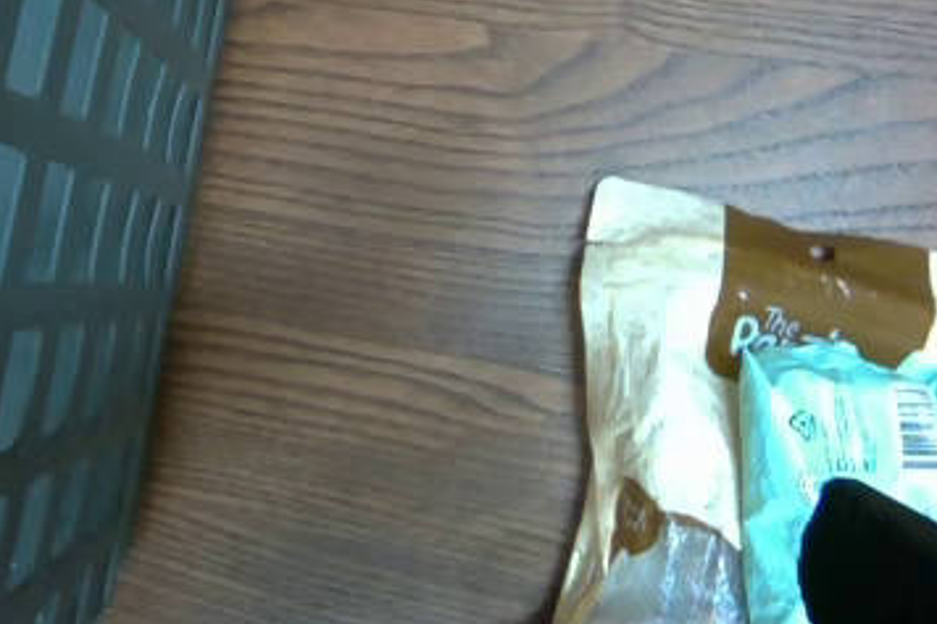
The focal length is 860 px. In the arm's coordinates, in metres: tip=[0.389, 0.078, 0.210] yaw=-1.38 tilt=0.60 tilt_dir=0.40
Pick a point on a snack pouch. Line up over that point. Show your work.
Snack pouch: at (848, 417)
Where the gripper would land: (454, 387)
Gap right in the image ≈ 0.117 m
Gap up in the image ≈ -0.003 m
Image right, in the arm's axes = (cos(yaw), sin(yaw)) = (cos(-1.38), sin(-1.38)) = (0.190, -0.982)
Image up, in the arm's axes = (-sin(yaw), cos(yaw)) = (0.982, 0.190)
Move = gap right · image right + gap up · image up = 0.117 · (0.190, -0.982) + (-0.003) · (0.982, 0.190) = (0.019, -0.115) m
Target = tip + move = (0.389, 0.078) + (0.019, -0.115) = (0.408, -0.037) m
Distance to move = √(0.019² + (-0.115)²) = 0.117 m
Lined up before the move (within 0.02 m)? 0.117 ≥ 0.02, so no
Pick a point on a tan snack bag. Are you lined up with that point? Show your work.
Tan snack bag: at (714, 283)
Where the gripper would land: (454, 387)
Gap right in the image ≈ 0.084 m
Gap up in the image ≈ 0.037 m
Image right, in the arm's axes = (cos(yaw), sin(yaw)) = (cos(-1.38), sin(-1.38)) = (0.190, -0.982)
Image up, in the arm's axes = (-sin(yaw), cos(yaw)) = (0.982, 0.190)
Move = gap right · image right + gap up · image up = 0.084 · (0.190, -0.982) + 0.037 · (0.982, 0.190) = (0.052, -0.075) m
Target = tip + move = (0.389, 0.078) + (0.052, -0.075) = (0.441, 0.003) m
Distance to move = √(0.052² + (-0.075)²) = 0.091 m
Lined up (within 0.02 m)? 0.091 ≥ 0.02, so no
